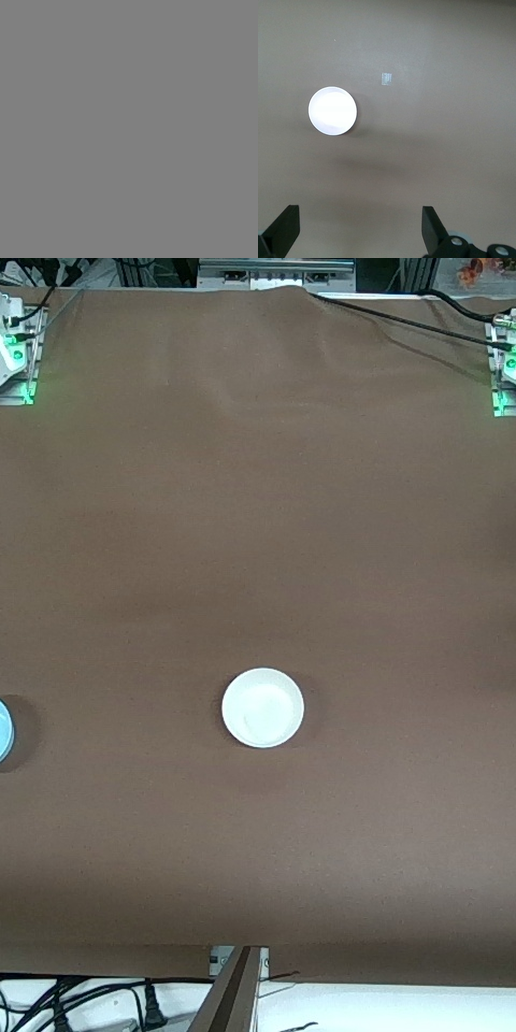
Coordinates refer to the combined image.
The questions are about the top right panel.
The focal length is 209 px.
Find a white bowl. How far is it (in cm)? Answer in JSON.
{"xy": [332, 111], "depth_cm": 54.7}
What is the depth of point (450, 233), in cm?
61.4
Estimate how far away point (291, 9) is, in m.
0.508
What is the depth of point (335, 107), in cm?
54.6
